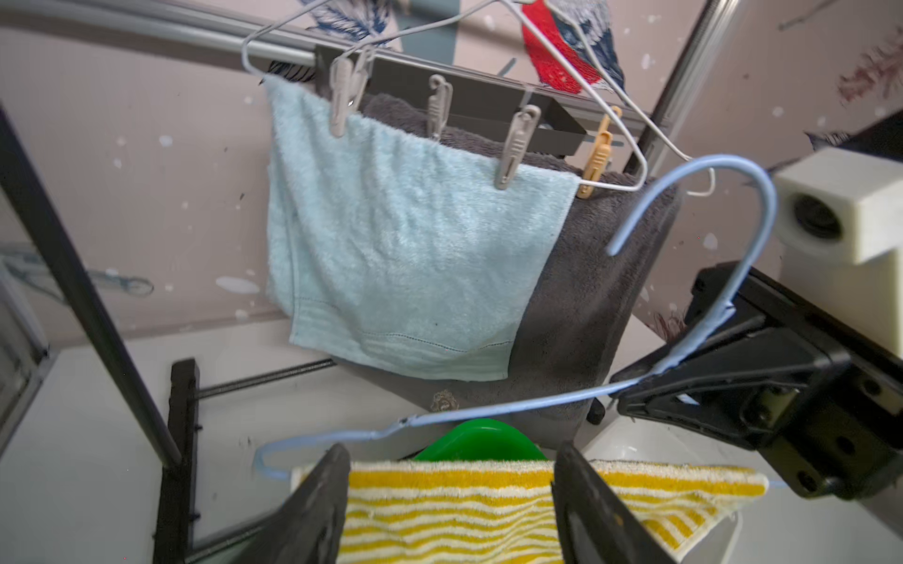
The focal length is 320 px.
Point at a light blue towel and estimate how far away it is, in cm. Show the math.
Location: (409, 253)
Edges: (269, 204), (531, 291)
Size in the image = sqrt((531 - 269)^2 + (291 - 204)^2) = 276 px
Actual size: about 30.3 cm
Distance from the camera = focal length * actual size / size in the image = 320 * 30.3 / 276 = 35.1 cm
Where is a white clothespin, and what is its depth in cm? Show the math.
Location: (525, 122)
Edges: (496, 187), (532, 105)
Size in the image = sqrt((532 - 496)^2 + (187 - 105)^2) = 90 px
Actual size: about 7.2 cm
Distance from the camera = focal length * actual size / size in the image = 320 * 7.2 / 90 = 25.6 cm
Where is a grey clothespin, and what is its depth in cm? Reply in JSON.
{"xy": [349, 75], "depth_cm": 26.7}
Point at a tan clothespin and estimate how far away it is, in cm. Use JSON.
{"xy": [600, 153], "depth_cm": 28.1}
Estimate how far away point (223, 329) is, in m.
0.542
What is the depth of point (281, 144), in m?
0.305
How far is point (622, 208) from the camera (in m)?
0.304
